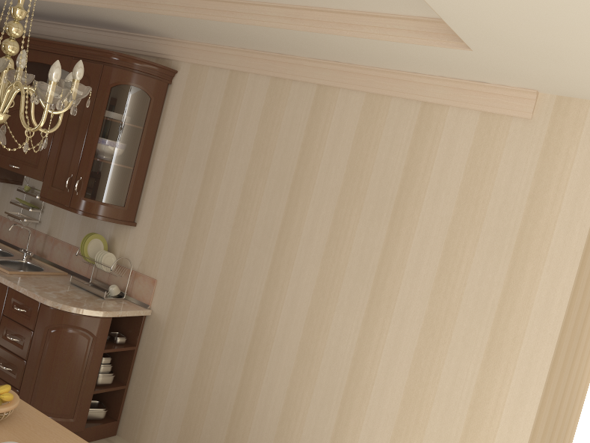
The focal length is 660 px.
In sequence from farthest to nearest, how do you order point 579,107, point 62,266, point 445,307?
point 62,266 → point 445,307 → point 579,107

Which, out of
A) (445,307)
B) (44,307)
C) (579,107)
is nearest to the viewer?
(579,107)

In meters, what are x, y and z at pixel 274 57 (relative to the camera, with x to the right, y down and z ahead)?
(-0.11, -0.93, 3.76)

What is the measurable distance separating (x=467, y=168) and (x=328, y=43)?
889 millimetres

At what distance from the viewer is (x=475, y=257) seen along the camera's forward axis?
310 centimetres

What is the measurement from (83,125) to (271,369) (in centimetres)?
191

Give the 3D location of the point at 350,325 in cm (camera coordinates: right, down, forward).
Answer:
(28, 53, 341)

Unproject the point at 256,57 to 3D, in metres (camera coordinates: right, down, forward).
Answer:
(-0.22, -0.95, 3.83)

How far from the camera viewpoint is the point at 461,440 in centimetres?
306

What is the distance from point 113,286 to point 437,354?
208 cm

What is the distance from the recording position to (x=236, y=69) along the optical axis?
3919 millimetres

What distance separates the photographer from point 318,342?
138 inches

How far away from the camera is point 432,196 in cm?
324

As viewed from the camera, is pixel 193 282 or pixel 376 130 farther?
pixel 193 282

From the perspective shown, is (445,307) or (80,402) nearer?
(445,307)

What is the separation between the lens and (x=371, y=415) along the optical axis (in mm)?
3306

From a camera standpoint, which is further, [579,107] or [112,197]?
[112,197]

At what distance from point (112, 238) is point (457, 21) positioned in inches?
112

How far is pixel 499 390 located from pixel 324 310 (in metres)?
0.96

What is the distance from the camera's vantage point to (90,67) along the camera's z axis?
4148 millimetres

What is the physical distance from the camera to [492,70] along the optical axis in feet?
9.30

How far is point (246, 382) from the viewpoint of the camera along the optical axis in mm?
3710

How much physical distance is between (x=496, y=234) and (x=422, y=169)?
0.49 meters
